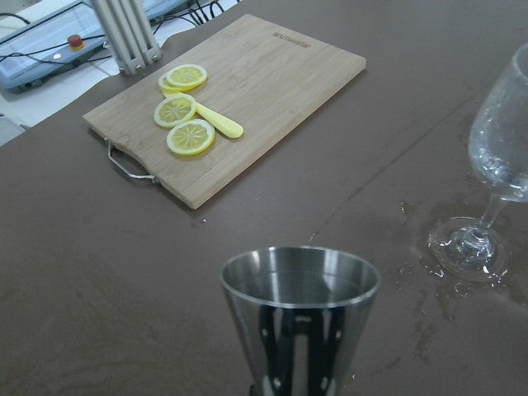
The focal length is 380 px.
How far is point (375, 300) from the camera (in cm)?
34.5
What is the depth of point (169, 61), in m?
0.60
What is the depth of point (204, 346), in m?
0.34
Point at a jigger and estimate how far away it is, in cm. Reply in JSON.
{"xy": [314, 297], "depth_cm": 18.3}
